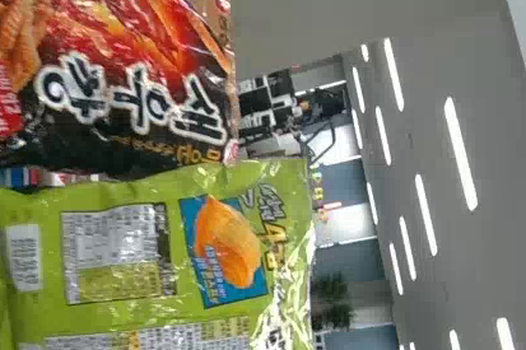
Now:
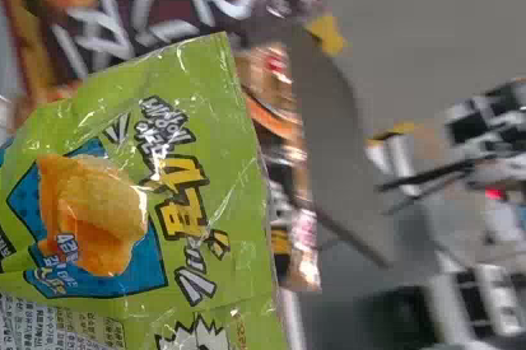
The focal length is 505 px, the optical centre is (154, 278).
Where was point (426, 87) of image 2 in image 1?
[240, 53]
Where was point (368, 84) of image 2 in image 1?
hidden
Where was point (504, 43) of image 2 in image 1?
[303, 30]
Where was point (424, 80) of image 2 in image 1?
[240, 47]
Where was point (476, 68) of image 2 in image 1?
[281, 46]
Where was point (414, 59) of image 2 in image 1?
[235, 24]
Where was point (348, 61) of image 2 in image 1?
hidden
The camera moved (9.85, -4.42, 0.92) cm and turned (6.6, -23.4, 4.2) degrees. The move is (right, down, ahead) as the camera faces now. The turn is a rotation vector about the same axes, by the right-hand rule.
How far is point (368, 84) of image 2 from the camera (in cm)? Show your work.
In image 1: hidden, so can't triangulate
Estimated depth ≈ 195.3 cm
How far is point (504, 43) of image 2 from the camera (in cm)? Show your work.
In image 1: (303, 30)
Lens distortion: too large to triangulate
Estimated depth ≈ 171.9 cm
